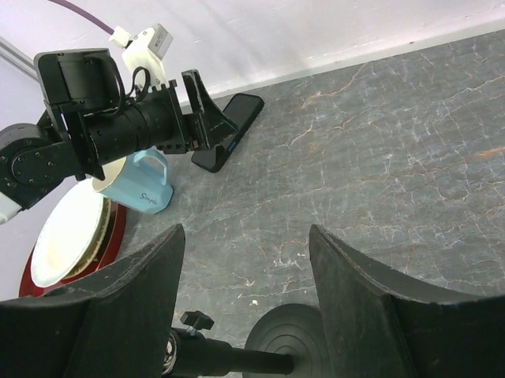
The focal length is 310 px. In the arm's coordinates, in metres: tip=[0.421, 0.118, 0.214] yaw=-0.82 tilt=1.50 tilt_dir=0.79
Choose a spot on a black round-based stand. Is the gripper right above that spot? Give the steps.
Black round-based stand: pixel (289, 330)
Going straight down, the gripper lands at: (360, 317)
Gap right in the picture ≈ -0.066 m
Gap up in the picture ≈ -0.006 m
Picture right, in the arm's axes = (cos(yaw), sin(yaw)) = (cos(-0.82), sin(-0.82)) = (0.682, -0.731)
Picture up, in the arm's axes = (-sin(yaw), cos(yaw)) = (0.731, 0.682)
Move = gap right * picture right + gap up * picture up = -0.066 * (0.682, -0.731) + (-0.006) * (0.731, 0.682) = (-0.049, 0.044) m
Target = tip + move = (0.421, 0.118) + (-0.049, 0.044) = (0.372, 0.162) m
Length of the move = sqrt((-0.049)^2 + 0.044^2) = 0.066 m
Lined up (within 0.02 m)? 0.066 >= 0.02, so no
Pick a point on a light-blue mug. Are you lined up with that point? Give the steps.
Light-blue mug: pixel (134, 184)
Going straight down, the gripper lands at: (360, 317)
Gap right in the picture ≈ -0.273 m
Gap up in the picture ≈ 0.211 m
Picture right, in the arm's axes = (cos(yaw), sin(yaw)) = (cos(-0.82), sin(-0.82)) = (0.682, -0.731)
Picture up, in the arm's axes = (-sin(yaw), cos(yaw)) = (0.731, 0.682)
Move = gap right * picture right + gap up * picture up = -0.273 * (0.682, -0.731) + 0.211 * (0.731, 0.682) = (-0.032, 0.343) m
Target = tip + move = (0.421, 0.118) + (-0.032, 0.343) = (0.389, 0.461) m
Length of the move = sqrt((-0.032)^2 + 0.343^2) = 0.344 m
Lined up (within 0.02 m)? 0.344 >= 0.02, so no
